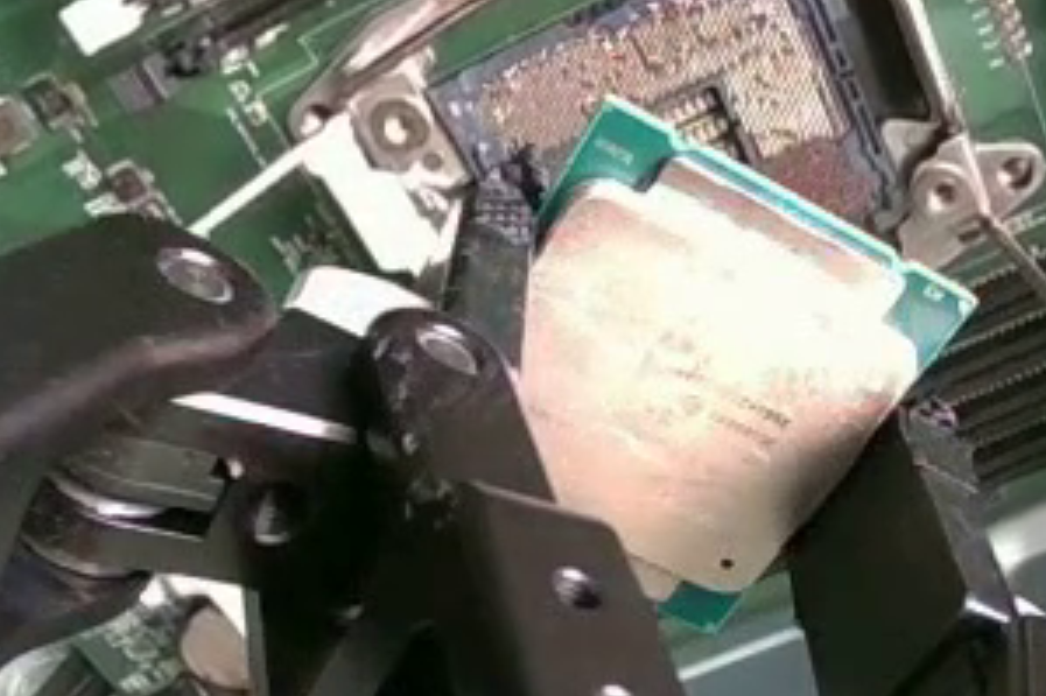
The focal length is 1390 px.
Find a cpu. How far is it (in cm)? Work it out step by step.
Location: (715, 354)
Edge pixels: (528, 286), (847, 468)
Size in the image = sqrt((847 - 528)^2 + (468 - 286)^2) = 367 px
Real size: about 3.9 cm
Depth = focal length * real size / size in the image = 1390 * 3.9 / 367 = 14.8 cm
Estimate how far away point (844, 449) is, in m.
0.15
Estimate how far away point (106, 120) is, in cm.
21.1
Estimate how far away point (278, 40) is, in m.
0.21
